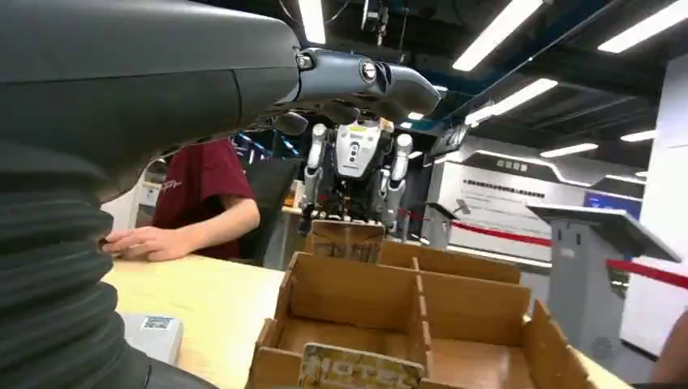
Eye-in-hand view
What distance separates the spot at pixel (408, 321) from the camera? No need to be exact.
Answer:
28 cm
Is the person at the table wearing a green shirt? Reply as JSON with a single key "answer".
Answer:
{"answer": "no"}
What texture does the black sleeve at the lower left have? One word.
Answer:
Ribbed
Of the card at (359, 369) and the sensor at (152, 331), which has the smaller depth?
Answer:
the card
What distance separates the spot at pixel (384, 344) from the camera? No need to be exact.
Answer:
26 cm
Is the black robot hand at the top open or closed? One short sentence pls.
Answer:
The hand looks open, with its fingers extended rather than curled into a fist.
